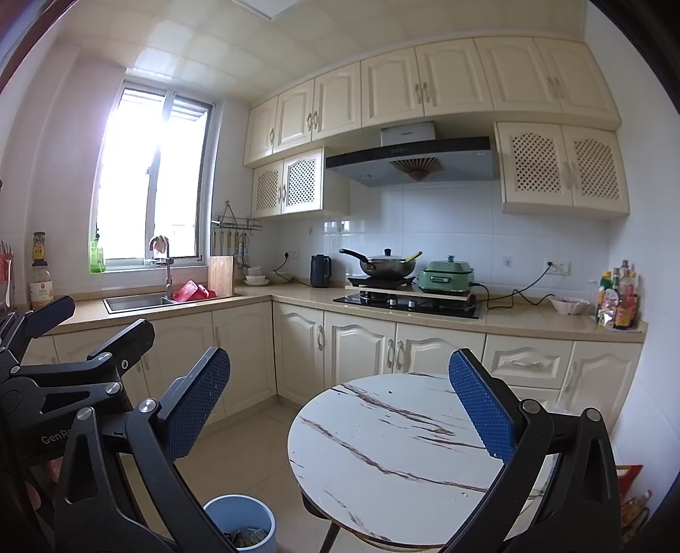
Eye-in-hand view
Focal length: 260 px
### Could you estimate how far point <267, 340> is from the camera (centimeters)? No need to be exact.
153 cm.

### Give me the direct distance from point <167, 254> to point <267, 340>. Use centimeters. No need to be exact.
82 cm.

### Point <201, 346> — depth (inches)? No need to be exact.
46 in.

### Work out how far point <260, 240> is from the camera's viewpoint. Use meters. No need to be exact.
2.13 m.

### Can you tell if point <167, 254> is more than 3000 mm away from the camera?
No.

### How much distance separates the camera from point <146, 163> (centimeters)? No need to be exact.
138 cm.

